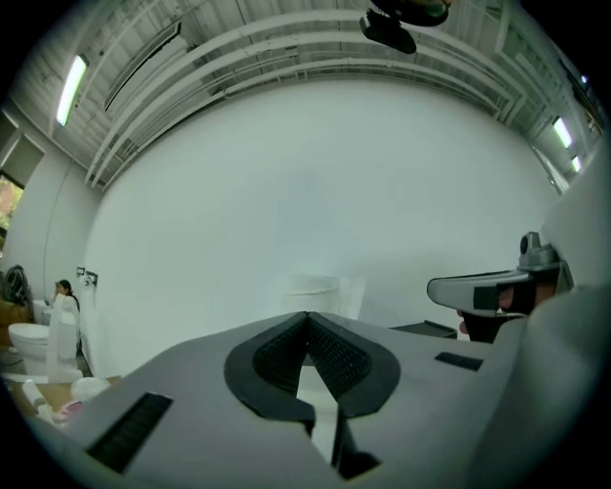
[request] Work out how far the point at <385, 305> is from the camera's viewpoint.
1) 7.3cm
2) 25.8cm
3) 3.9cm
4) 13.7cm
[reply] 2
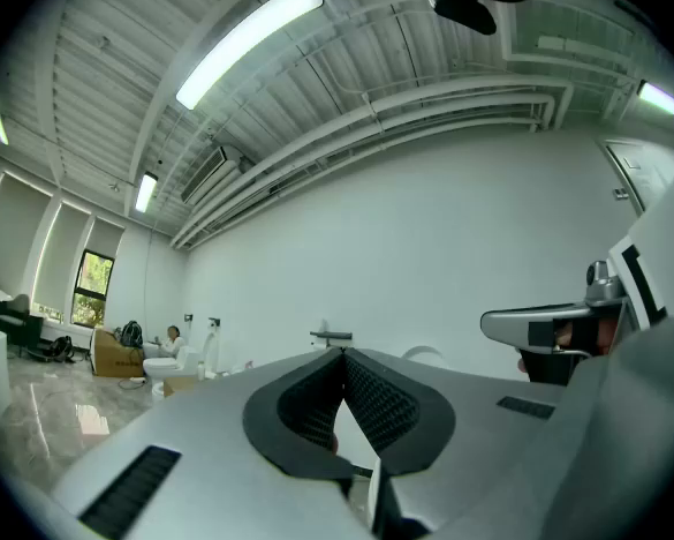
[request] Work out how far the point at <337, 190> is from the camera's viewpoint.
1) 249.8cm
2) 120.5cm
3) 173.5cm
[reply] 3
